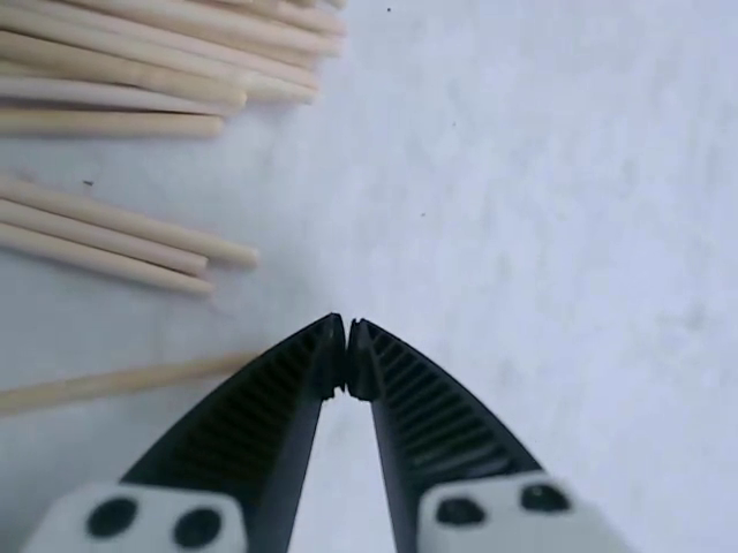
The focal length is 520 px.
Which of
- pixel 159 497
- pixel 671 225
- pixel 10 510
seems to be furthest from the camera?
pixel 671 225

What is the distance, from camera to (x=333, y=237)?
171mm

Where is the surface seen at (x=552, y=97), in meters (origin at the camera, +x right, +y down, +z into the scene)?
(0.064, -0.067, 0.194)

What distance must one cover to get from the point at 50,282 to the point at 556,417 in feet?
0.567

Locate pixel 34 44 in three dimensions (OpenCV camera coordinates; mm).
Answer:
(-94, -63, 140)

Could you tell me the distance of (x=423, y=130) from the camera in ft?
0.596

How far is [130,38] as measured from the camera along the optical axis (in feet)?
0.492

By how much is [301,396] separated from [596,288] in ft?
0.446

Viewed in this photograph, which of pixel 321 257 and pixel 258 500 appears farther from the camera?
pixel 321 257

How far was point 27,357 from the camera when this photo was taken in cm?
14.8

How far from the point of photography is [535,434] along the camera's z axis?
19.0 centimetres

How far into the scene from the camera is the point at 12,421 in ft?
0.481

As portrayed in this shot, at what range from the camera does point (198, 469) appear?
0.090 m

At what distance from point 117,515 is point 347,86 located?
14.2cm

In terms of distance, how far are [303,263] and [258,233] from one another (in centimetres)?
1.7

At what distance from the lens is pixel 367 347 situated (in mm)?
124

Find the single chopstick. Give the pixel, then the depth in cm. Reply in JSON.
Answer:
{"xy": [115, 384], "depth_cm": 15.3}

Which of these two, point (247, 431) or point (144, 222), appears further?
point (144, 222)
